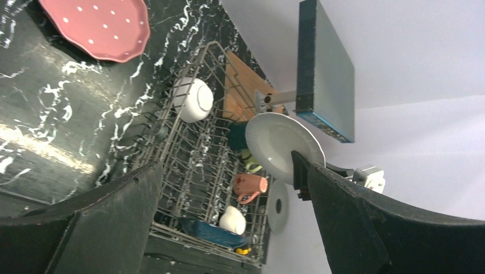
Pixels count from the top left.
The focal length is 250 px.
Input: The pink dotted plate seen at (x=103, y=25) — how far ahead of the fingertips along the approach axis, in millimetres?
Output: Around 359mm
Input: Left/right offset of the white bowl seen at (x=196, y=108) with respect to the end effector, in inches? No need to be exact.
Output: Left 4in
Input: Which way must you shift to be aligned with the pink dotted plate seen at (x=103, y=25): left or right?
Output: Left
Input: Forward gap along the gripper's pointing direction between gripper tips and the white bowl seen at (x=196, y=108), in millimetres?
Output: Around 334mm
